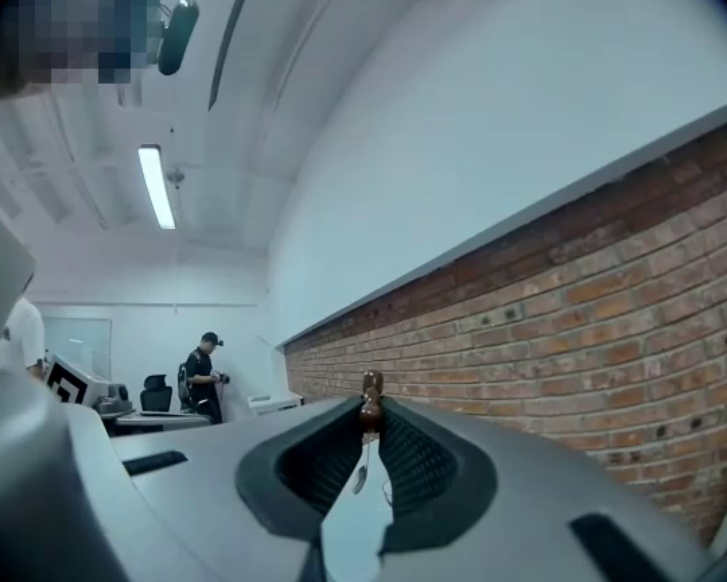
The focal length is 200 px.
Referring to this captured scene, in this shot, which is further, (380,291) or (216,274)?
(216,274)

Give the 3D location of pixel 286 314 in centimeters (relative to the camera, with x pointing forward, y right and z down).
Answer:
(209.7, -83.0, 24.8)

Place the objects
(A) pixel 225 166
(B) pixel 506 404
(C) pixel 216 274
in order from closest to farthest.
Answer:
(B) pixel 506 404
(A) pixel 225 166
(C) pixel 216 274

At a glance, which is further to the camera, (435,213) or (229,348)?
(229,348)

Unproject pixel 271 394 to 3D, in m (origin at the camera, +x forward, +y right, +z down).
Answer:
(2.563, -1.325, 1.453)

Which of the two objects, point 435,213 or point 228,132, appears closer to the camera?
point 435,213

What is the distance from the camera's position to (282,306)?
2254mm

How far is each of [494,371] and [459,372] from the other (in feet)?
0.43

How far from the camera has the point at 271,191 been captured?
2.13 meters

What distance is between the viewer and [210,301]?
2.61 meters

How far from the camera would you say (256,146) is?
1.58 m

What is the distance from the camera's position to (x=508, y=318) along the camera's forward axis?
1.731 feet

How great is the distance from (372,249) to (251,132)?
1716 millimetres

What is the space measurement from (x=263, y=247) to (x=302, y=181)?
175.0 cm

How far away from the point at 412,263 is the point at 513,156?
44.0 centimetres

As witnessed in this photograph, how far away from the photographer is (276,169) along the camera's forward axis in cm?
185.9

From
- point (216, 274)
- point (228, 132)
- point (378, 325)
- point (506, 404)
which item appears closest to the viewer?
point (506, 404)

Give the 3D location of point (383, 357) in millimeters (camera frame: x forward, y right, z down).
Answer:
(1004, 99, 342)

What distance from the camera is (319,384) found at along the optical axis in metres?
1.69

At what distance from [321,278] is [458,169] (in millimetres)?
1017

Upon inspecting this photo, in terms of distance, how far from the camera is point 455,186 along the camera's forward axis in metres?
0.55

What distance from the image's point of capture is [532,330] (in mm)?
465

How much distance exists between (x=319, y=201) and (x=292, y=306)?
98.8 centimetres
